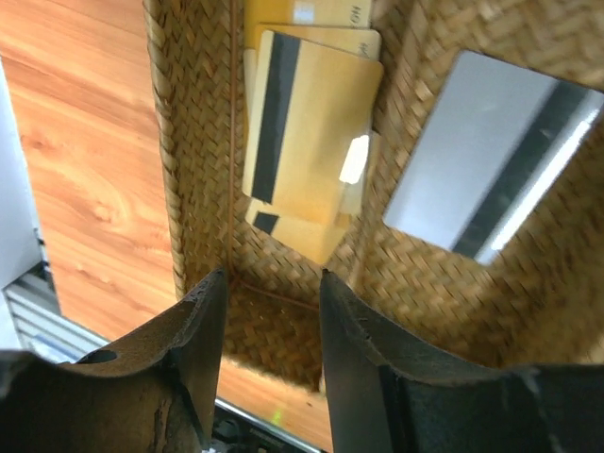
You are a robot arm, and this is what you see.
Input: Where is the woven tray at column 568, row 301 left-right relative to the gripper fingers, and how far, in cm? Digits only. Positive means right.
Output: 12.0
